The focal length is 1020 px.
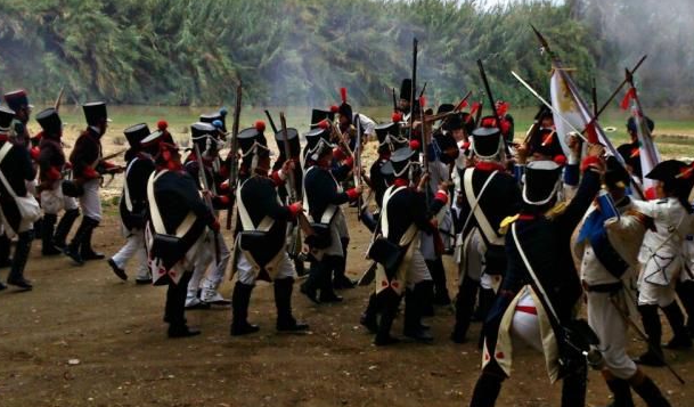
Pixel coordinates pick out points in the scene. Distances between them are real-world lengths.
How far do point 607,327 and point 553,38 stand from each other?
3334cm

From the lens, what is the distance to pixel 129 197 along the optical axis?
11033mm

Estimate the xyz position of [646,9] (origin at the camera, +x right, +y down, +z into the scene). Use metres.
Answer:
(11.72, -7.60, 39.00)

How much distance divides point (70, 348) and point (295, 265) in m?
3.49

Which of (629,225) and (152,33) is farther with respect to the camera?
(152,33)

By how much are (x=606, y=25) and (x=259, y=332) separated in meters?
32.8

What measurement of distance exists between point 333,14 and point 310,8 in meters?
0.85

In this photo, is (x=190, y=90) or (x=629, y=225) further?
(x=190, y=90)

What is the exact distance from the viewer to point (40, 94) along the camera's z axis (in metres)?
27.3

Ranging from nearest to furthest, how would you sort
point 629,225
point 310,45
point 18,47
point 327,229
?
1. point 629,225
2. point 327,229
3. point 18,47
4. point 310,45

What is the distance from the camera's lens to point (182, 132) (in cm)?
2574

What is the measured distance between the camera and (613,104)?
39.7m

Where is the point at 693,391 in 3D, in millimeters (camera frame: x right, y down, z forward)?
(2533, 1378, 7262)

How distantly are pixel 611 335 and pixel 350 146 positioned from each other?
6903 millimetres

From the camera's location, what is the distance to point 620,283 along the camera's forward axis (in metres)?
6.45

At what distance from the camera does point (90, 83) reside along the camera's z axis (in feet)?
92.4

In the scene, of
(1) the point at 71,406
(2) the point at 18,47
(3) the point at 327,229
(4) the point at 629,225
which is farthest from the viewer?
(2) the point at 18,47

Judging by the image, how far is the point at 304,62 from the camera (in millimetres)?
32147

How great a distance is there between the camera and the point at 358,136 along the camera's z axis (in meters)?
11.9

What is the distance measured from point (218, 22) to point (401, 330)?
75.9 ft

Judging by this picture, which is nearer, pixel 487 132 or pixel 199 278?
pixel 487 132

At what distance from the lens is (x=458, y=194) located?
1063cm

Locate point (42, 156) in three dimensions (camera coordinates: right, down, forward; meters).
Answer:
(-3.64, -0.56, 12.54)
